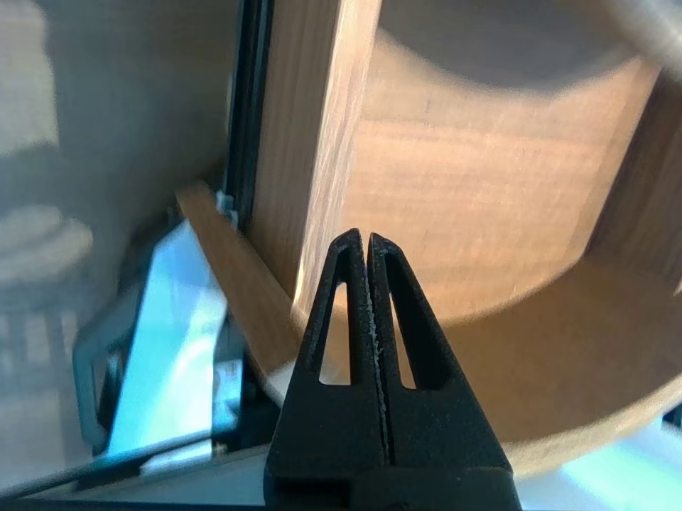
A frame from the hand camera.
Work out which of the surface at <536, 322> and the surface at <264, 303> is closer to the camera.
It's the surface at <264, 303>.
Any idea how far the surface at <533, 399> is from the surface at <198, 403>? (Unit: centimetres) A rough figure will do.
About 44 centimeters.
closer one? the surface at <533, 399> / the surface at <676, 267>
the surface at <533, 399>
distance camera the surface at <198, 403>
(Unit: centimetres) A rough figure will do.
Depth: 56 centimeters.
Using depth, how far is the surface at <623, 214> from the surface at <486, 268>? (Unit: centimetres) A rough figure will do.
~11 centimeters
